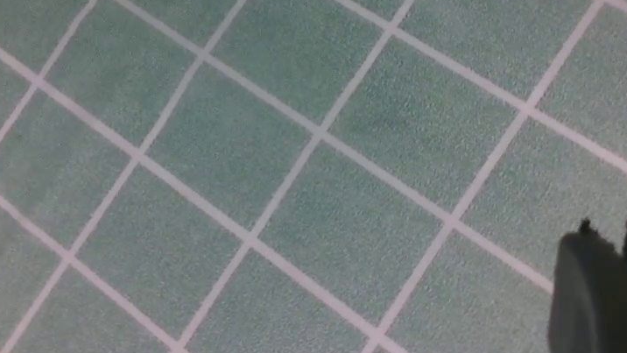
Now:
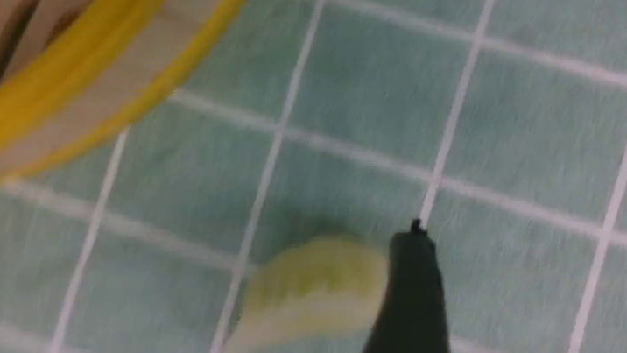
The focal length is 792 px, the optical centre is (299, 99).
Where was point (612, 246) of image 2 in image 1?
out of view
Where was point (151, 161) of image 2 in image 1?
out of view
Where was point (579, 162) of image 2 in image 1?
out of view
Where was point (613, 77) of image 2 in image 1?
out of view
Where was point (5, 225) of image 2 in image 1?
out of view
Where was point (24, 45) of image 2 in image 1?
out of view
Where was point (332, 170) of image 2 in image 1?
out of view
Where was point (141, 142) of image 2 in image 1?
out of view
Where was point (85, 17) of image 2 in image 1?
out of view
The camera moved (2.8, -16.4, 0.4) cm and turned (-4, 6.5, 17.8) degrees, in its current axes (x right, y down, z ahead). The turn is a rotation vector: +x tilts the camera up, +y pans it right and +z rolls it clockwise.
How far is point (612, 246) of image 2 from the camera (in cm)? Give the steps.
Match in image 1: out of view, so can't triangulate
Depth by eye: about 22.1 cm
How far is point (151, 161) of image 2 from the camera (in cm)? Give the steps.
Match in image 1: out of view, so can't triangulate
Depth by eye: about 24.9 cm
